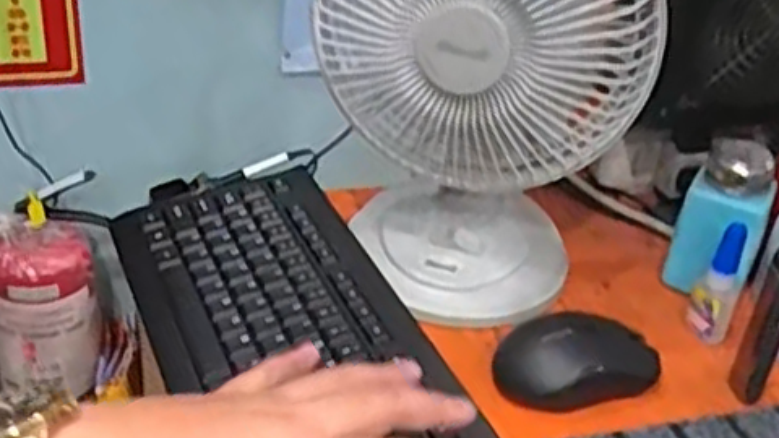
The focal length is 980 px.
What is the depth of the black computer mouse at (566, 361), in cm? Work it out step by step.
Edges: (494, 383), (653, 347)
True size: about 9.6 cm
Size in the image = sqrt((653 - 494)^2 + (383 - 347)^2) = 163 px
Depth = focal length * true size / size in the image = 980 * 9.6 / 163 = 57.7 cm
